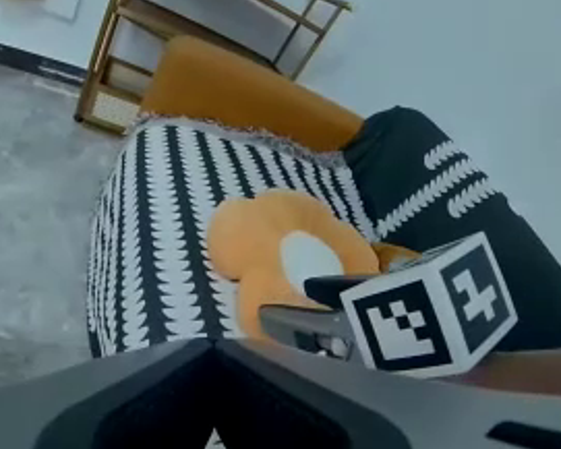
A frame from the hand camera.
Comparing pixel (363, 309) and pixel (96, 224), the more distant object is pixel (96, 224).
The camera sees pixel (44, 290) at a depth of 577 mm.
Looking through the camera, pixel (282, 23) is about 1167 mm away.
